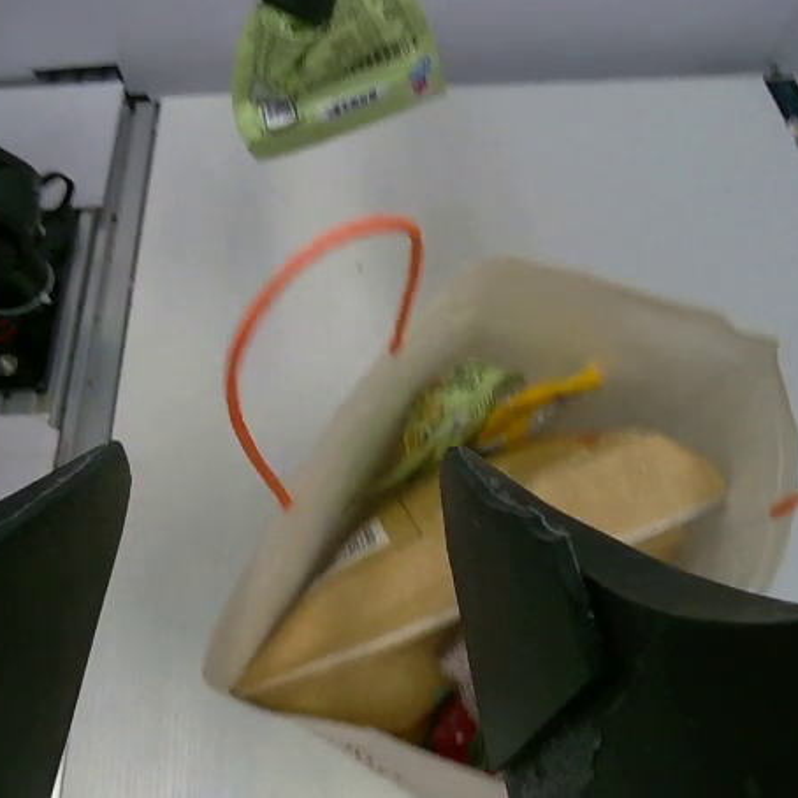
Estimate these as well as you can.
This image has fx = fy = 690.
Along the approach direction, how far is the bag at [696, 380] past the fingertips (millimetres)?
110

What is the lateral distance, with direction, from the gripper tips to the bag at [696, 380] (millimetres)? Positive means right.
173

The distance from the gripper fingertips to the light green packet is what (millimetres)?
190

